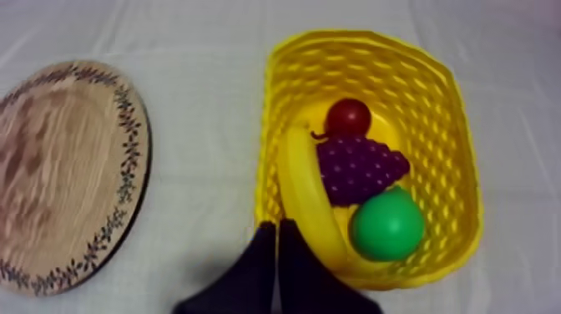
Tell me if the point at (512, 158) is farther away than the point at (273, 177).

Yes

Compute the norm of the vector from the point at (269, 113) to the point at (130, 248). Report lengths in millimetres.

190 mm

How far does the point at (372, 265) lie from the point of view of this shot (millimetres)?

264 mm

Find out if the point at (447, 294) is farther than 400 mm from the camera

No

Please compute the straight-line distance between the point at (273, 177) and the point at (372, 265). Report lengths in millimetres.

116 mm

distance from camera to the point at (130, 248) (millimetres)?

280 mm

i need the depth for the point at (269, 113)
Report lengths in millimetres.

238 mm

